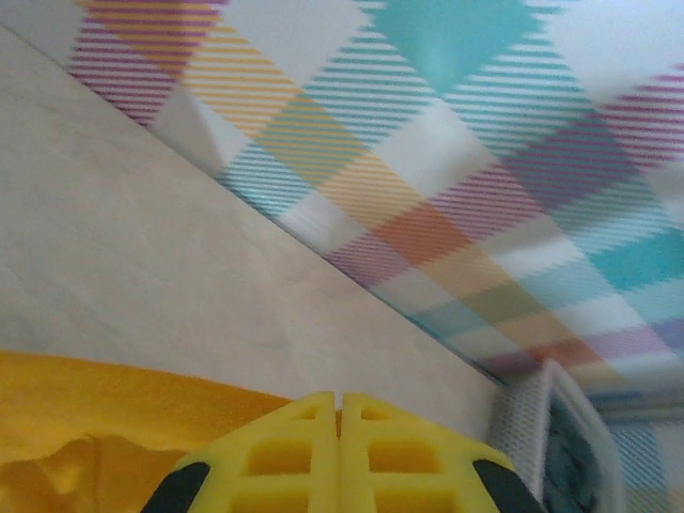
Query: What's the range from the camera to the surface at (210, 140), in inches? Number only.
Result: 17.7
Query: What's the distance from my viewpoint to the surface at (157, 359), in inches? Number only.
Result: 14.9
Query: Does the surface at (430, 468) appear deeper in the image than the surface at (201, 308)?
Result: no
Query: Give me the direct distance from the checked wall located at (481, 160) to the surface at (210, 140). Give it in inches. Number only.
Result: 11.0
